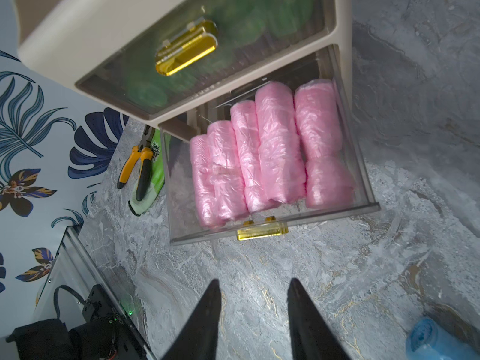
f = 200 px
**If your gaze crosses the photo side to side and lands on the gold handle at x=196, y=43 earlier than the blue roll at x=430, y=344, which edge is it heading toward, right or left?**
right

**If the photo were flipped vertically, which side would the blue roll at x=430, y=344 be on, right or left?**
right

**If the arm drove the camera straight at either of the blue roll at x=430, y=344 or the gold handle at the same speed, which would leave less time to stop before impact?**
the gold handle

